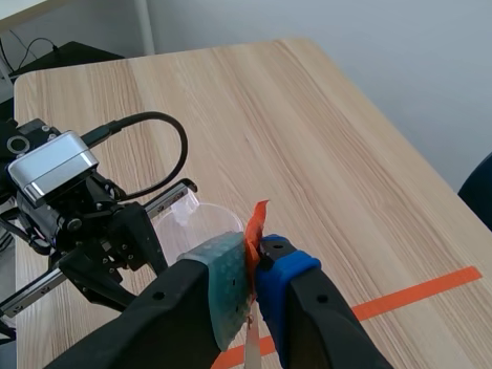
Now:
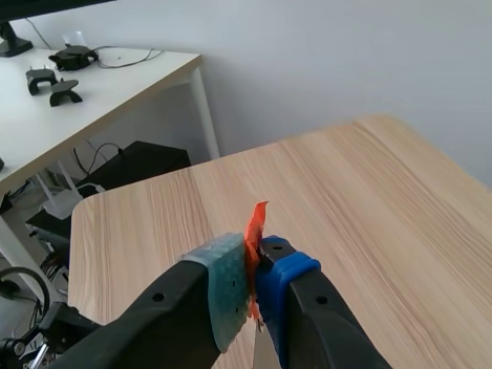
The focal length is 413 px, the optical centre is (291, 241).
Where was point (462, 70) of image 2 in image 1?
[375, 11]
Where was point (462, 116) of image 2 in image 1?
[373, 54]
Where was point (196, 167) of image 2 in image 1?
[134, 59]
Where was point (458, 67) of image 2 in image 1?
[373, 8]
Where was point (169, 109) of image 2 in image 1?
[108, 12]
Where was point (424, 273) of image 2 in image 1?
[310, 155]
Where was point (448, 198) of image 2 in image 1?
[340, 108]
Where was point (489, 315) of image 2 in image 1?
[350, 185]
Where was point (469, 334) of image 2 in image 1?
[333, 195]
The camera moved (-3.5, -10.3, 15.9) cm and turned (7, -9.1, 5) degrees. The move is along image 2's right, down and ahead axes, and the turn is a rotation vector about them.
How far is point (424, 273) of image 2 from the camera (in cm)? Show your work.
Match in image 1: (310, 155)
Lens distortion: small
With the camera's turn undone = (310, 155) rotated by (-7, 9.1, -5) degrees = (370, 201)
Shift in y = 201 − 273 = -72 px
Pixels from centre = 201 − 241 = -40 px
Depth = (focal length × move down − pixels from centre × move ahead) ÷ shift = (413 × (-10.3) − (-40) × 15.9) ÷ (-72) = (-4253.9 − (-636)) ÷ (-72) = -3617.9 ÷ (-72) = 50.2 cm
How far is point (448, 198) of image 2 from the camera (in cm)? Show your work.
Match in image 1: (340, 108)
Lens distortion: small
With the camera's turn undone = (340, 108) rotated by (-7, 9.1, -5) degrees = (396, 152)
Shift in x = 396 − 448 = -52 px
Pixels from centre = 396 − 291 = 105 px
Depth = (focal length × move right − pixels from centre × move ahead) ÷ shift = (413 × (-3.5) − 105 × 15.9) ÷ (-52) = (-1445.5 − 1669.5) ÷ (-52) = -3115 ÷ (-52) = 59.9 cm
